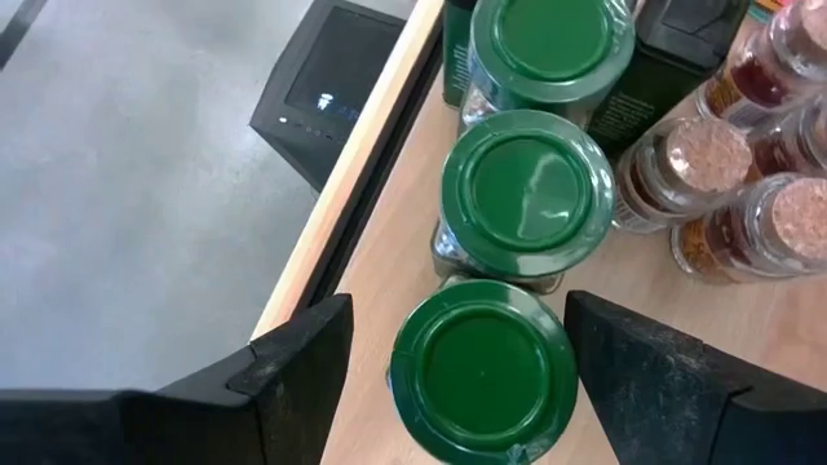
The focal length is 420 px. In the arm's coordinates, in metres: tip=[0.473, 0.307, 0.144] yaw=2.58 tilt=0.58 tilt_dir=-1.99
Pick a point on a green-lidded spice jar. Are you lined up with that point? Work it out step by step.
Green-lidded spice jar: pixel (526, 173)
Spot straight below the gripper: (454, 308)
Error right in the image ≈ 0.017 m
Error up in the image ≈ 0.031 m
Image right, in the arm's axes = (cos(yaw), sin(yaw)) = (cos(2.58), sin(2.58)) = (-0.846, 0.533)
Image up, in the arm's axes = (-sin(yaw), cos(yaw)) = (-0.533, -0.846)
Move = error right * image right + error up * image up = 0.017 * (-0.846, 0.533) + 0.031 * (-0.533, -0.846) = (-0.031, -0.017) m
Goal = tip + move = (0.473, 0.307) + (-0.031, -0.017) = (0.442, 0.290) m
Length of the move = sqrt((-0.031)^2 + (-0.017)^2) = 0.035 m
Lined up (within 0.02 m)? 0.035 >= 0.02, so no
